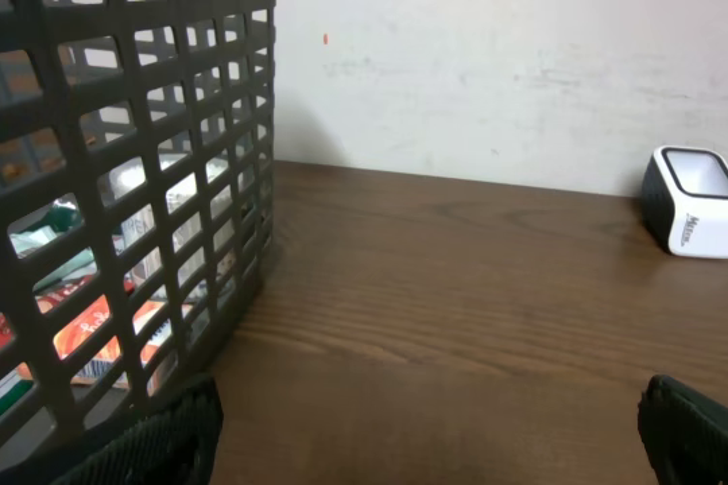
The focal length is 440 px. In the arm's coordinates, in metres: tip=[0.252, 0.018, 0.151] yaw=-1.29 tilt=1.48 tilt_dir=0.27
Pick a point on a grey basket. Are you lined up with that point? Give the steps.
Grey basket: pixel (161, 62)
Where the gripper would land if it went straight down: below the picture
Gap right in the picture ≈ -0.117 m
Gap up in the picture ≈ 0.133 m
Picture right, in the arm's axes = (cos(yaw), sin(yaw)) = (cos(-1.29), sin(-1.29)) = (0.277, -0.961)
Picture up, in the arm's axes = (-sin(yaw), cos(yaw)) = (0.961, 0.277)
Move = gap right × picture right + gap up × picture up = -0.117 × (0.277, -0.961) + 0.133 × (0.961, 0.277) = (0.095, 0.149) m
New position = tip + move = (0.252, 0.018) + (0.095, 0.149) = (0.347, 0.167) m
Length of the move = √(0.095² + 0.149²) = 0.177 m
Lined up (within 0.02 m)? 0.177 ≥ 0.02, so no
